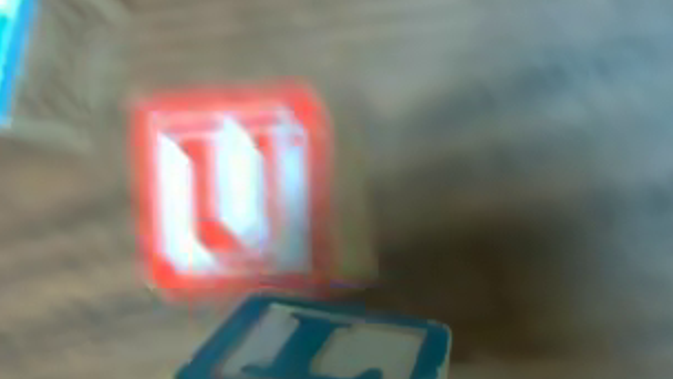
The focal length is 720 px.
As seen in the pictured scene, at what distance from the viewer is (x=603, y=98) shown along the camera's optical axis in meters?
0.126

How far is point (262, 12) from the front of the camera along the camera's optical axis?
14.2 cm

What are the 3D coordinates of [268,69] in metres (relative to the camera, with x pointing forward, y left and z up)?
(0.141, 0.013, 0.023)

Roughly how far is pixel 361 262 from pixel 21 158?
0.255ft

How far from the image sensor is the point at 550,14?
129mm

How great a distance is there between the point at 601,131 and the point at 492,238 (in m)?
0.026

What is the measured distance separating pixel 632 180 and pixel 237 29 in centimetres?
7.8

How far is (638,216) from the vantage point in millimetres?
123

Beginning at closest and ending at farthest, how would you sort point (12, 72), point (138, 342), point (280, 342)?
point (280, 342), point (12, 72), point (138, 342)

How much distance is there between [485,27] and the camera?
0.432ft

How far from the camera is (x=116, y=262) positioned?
0.483 feet

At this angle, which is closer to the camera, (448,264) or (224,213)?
(224,213)

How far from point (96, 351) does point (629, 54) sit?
11.7cm

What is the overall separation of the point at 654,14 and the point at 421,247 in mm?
55

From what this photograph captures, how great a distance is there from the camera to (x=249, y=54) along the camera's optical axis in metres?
0.142

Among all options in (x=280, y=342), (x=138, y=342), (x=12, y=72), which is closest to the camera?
(x=280, y=342)

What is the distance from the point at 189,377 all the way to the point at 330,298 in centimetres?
5.5

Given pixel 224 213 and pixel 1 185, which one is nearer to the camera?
pixel 224 213

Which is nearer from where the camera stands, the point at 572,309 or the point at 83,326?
the point at 572,309

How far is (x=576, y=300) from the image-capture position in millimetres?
125

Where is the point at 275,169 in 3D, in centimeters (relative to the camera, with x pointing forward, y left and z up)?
(10.8, 0.9, 0.3)

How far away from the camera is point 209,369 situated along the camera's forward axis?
0.085 m

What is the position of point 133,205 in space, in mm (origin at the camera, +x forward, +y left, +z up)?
(147, 42, -3)
